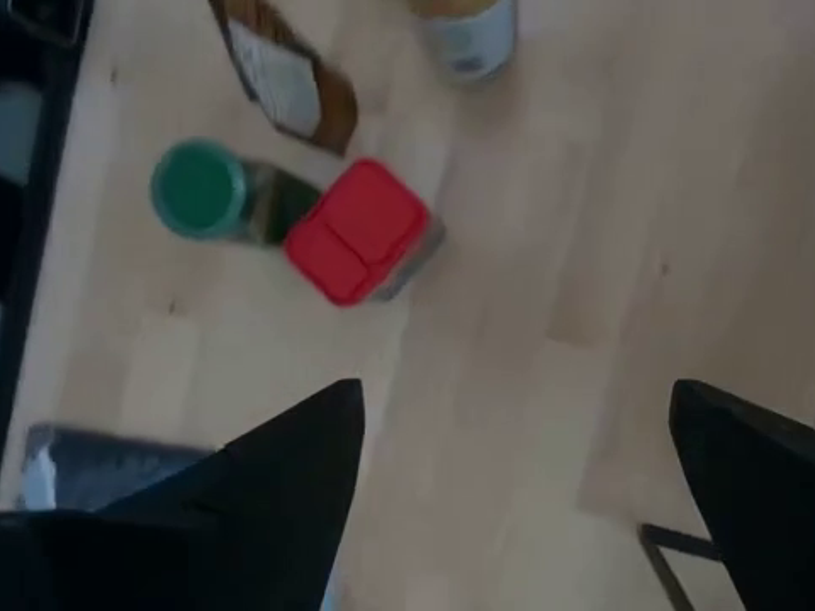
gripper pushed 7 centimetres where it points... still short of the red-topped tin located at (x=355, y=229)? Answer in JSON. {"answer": true}
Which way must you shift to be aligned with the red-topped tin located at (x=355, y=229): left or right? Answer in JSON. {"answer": "left"}
